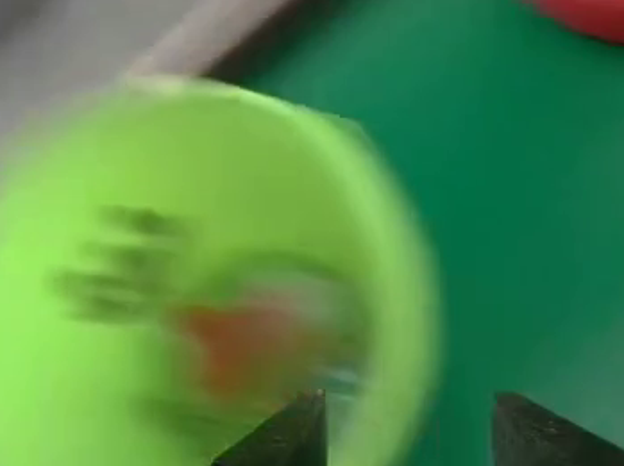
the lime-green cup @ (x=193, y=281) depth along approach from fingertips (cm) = 16.8
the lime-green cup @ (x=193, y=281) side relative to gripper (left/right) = left
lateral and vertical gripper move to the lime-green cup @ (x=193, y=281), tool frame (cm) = left: 9.0; down: 2.3
